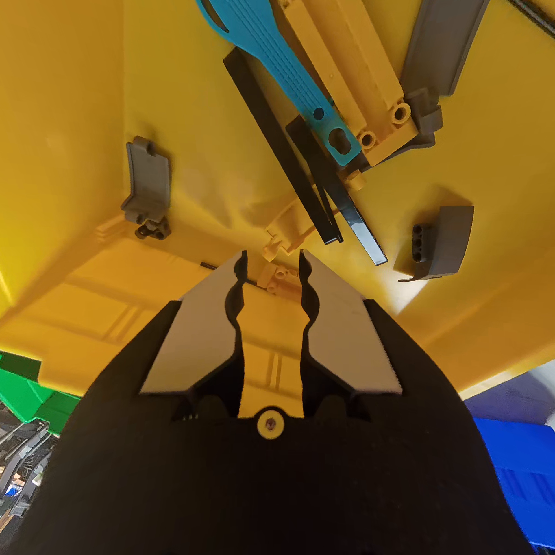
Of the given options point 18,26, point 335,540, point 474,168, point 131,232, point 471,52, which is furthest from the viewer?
point 131,232

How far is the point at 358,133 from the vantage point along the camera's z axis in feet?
0.368

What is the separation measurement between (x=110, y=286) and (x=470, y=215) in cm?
21.8

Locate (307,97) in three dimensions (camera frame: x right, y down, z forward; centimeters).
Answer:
(1.4, -8.2, 10.6)

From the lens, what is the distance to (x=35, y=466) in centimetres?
247.6

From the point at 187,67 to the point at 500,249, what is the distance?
0.681 ft

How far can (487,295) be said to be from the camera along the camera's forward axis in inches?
6.68

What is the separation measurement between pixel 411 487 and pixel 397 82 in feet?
0.447

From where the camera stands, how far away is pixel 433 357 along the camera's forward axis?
0.641 feet

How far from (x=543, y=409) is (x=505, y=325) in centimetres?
18.9

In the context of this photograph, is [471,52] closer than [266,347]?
Yes

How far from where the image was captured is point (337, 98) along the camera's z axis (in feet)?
0.347

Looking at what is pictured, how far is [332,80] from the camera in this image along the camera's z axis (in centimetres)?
10.3

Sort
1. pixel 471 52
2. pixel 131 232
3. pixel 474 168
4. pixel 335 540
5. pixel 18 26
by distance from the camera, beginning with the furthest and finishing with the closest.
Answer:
1. pixel 131 232
2. pixel 474 168
3. pixel 471 52
4. pixel 18 26
5. pixel 335 540

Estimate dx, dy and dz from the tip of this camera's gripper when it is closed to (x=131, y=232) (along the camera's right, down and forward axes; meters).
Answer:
(-0.106, -0.019, 0.017)

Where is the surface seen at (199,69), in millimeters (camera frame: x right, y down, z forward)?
(-37, -99, 111)

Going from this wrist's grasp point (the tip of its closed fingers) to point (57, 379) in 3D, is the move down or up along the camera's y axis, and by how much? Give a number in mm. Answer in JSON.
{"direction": "down", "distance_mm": 60}

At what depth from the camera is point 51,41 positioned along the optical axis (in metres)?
0.084

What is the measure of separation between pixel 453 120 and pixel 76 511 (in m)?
0.183

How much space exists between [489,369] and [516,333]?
0.029 meters

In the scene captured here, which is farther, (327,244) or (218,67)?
(327,244)

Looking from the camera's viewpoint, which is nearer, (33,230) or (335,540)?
(335,540)

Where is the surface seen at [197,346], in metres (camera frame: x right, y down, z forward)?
(-0.026, 0.022, 0.075)

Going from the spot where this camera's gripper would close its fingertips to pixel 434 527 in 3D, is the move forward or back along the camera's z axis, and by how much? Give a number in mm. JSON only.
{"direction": "back", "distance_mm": 114}

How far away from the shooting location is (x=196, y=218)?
15.9cm

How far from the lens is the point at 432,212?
5.55 inches

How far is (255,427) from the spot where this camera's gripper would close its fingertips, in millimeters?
112
